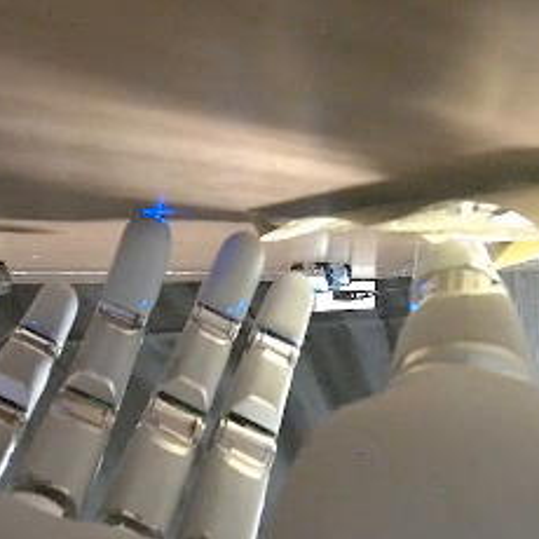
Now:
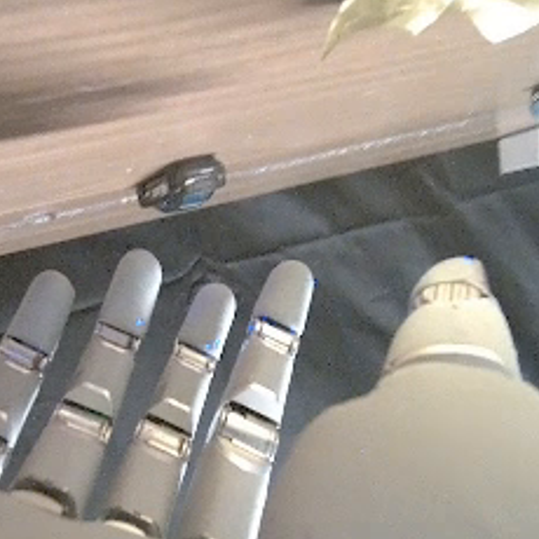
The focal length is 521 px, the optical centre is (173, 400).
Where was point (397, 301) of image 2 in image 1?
hidden
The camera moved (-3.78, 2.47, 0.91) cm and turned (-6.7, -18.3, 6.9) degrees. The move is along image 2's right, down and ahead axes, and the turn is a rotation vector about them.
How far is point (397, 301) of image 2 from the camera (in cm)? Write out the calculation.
Match in image 1: hidden, so can't triangulate
Depth ≈ 78.9 cm
